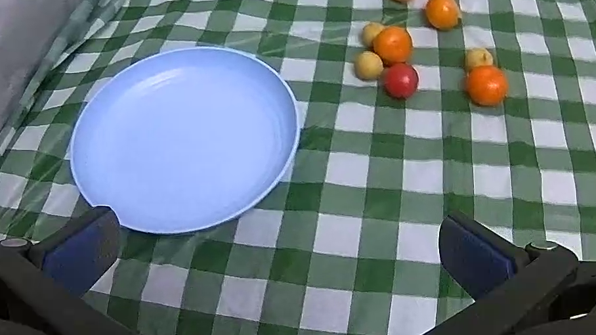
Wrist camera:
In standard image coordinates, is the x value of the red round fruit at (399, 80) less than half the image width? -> no
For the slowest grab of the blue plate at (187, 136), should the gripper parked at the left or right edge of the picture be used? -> right
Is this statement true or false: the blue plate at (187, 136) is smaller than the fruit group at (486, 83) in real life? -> false
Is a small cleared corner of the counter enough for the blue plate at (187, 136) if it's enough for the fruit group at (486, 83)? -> no
